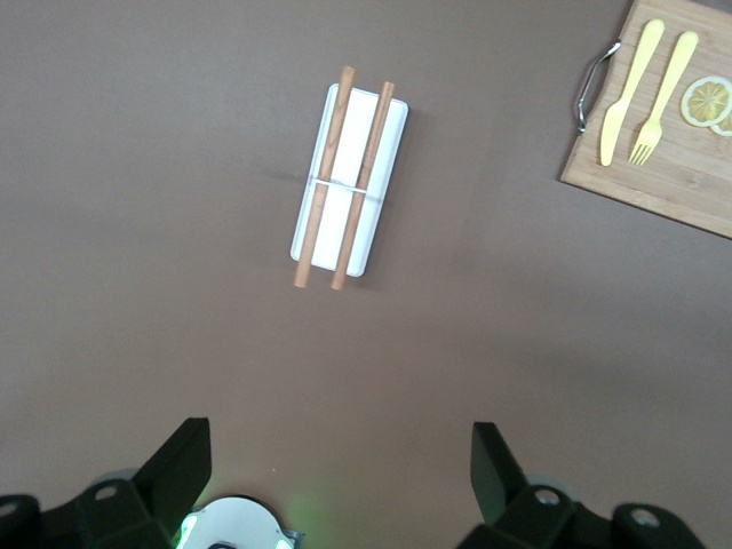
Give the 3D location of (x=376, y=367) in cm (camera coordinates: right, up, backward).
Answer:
(1.1, -13.0, -65.1)

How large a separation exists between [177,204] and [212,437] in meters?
0.359

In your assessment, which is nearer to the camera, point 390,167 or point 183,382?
point 390,167

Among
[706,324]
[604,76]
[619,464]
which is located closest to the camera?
[604,76]

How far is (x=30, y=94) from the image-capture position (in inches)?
23.22

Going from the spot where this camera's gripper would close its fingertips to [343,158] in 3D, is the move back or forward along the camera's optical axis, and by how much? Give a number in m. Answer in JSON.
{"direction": "forward", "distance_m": 0.375}

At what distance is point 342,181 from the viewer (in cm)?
53.8

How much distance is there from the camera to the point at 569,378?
2.102 feet

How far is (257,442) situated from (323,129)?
18.63 inches

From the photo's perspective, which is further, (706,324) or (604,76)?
(706,324)

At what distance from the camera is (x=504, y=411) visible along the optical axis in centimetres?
65.6

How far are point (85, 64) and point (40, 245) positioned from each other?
10.24 inches

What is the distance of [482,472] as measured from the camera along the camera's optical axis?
0.135 metres

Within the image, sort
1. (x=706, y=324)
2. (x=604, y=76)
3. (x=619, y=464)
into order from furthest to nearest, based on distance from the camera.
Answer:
(x=619, y=464) → (x=706, y=324) → (x=604, y=76)

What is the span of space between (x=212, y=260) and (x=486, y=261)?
38.5cm

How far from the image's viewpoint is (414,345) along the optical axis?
0.642 m

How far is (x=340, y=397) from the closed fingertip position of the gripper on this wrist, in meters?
0.513

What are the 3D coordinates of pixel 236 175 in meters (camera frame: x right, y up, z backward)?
(-0.182, 0.141, -0.602)

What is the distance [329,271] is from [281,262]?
0.226ft

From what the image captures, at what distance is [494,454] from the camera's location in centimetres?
12.7

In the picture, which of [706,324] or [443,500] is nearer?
[706,324]

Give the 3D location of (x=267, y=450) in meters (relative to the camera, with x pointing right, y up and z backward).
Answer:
(-0.159, -0.265, -0.686)

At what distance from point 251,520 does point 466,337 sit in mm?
446

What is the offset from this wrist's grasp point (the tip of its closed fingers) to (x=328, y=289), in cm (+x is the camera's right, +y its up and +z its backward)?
(-4.7, 4.7, -46.6)

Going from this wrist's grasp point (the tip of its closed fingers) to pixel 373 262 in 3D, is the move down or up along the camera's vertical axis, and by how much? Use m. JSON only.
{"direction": "up", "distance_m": 0.086}

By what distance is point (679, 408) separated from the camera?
643 millimetres

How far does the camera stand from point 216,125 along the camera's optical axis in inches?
23.19
